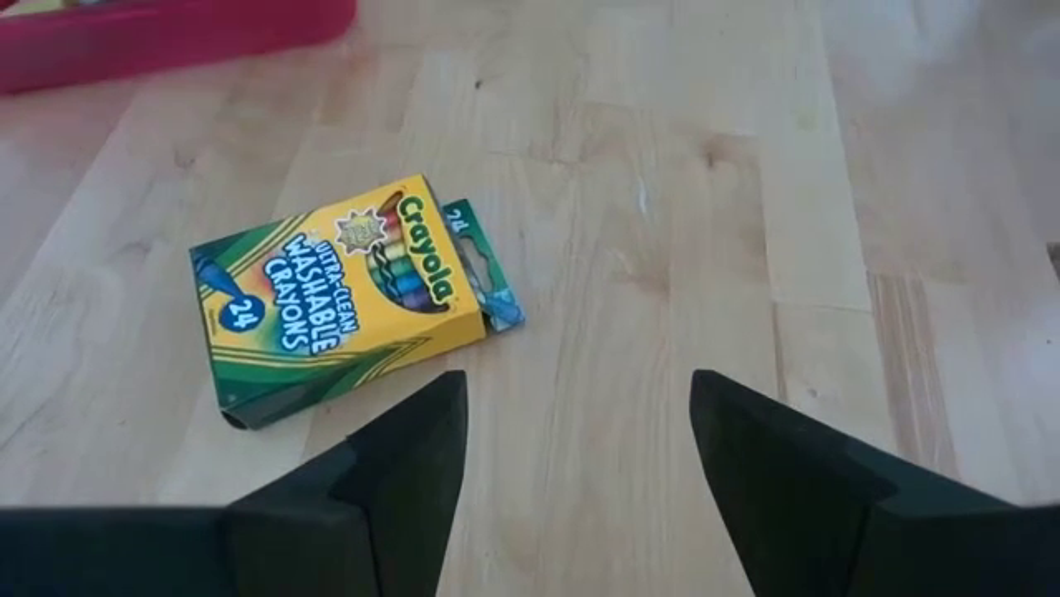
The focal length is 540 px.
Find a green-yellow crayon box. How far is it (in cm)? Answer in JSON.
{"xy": [343, 292], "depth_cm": 20.6}
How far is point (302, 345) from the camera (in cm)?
19.5
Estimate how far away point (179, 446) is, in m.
0.203
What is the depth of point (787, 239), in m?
0.258
